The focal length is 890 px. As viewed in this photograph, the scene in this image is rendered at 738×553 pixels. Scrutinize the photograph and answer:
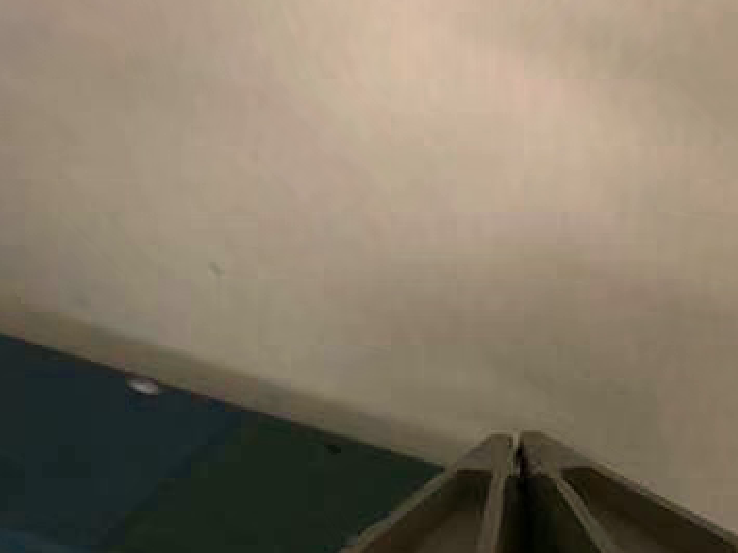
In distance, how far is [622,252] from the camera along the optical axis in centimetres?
20.6

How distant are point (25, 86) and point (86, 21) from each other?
0.94 inches

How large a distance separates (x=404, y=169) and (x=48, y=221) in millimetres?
97

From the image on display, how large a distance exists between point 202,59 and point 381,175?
0.05 metres

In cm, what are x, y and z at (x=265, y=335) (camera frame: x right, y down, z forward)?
(-2.6, 1.6, 23.3)

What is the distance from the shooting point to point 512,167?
0.21m

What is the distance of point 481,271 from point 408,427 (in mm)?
45

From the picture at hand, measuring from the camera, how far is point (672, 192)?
0.658 feet

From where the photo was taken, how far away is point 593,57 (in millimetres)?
200

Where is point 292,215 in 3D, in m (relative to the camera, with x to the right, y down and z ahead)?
(-0.018, -0.015, 0.225)

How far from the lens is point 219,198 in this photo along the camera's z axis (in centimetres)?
23.0

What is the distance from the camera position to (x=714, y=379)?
206 millimetres

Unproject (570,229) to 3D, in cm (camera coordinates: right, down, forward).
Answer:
(4.9, -1.1, 20.8)

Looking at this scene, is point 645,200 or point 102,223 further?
point 102,223

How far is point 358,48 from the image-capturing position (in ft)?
0.70

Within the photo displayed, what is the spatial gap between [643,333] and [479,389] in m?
0.04

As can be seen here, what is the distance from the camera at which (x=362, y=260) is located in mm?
223

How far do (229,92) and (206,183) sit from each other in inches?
0.93

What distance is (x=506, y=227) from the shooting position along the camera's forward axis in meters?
0.21
